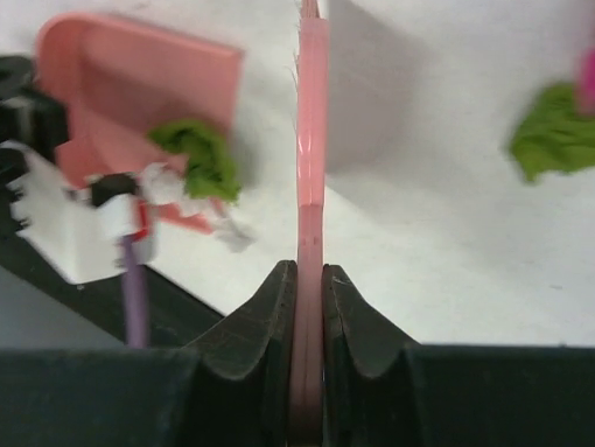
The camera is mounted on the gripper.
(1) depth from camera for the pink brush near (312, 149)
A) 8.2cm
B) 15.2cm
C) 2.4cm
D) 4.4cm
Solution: B)
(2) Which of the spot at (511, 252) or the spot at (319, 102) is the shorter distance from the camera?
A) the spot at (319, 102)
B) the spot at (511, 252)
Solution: A)
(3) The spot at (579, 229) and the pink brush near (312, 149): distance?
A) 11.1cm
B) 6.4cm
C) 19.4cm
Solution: C)
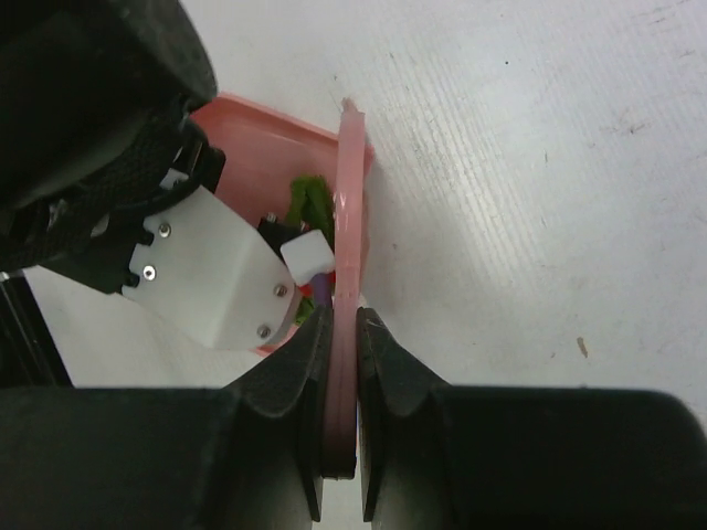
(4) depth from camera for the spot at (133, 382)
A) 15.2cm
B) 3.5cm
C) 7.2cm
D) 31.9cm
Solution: D)
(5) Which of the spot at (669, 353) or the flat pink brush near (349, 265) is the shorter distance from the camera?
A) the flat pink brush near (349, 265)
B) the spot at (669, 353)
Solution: A)
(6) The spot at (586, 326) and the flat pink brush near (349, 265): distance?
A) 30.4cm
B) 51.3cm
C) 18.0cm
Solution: C)
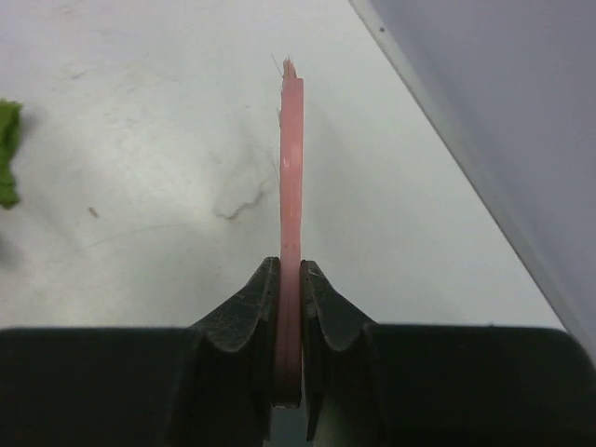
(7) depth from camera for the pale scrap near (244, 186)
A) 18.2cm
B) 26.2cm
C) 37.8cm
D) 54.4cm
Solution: C)
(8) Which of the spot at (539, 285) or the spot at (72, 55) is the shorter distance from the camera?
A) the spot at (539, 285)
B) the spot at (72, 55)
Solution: B)
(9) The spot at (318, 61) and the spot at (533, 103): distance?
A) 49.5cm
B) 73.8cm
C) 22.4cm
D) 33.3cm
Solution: C)
